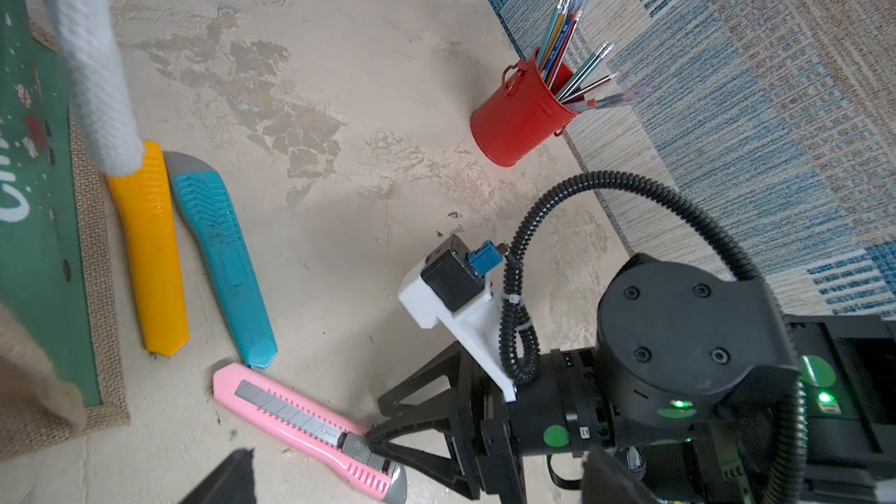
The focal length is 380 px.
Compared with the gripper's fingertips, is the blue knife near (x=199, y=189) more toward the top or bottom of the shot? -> top
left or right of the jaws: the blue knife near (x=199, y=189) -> left
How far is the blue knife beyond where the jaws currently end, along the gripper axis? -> 0.203 meters
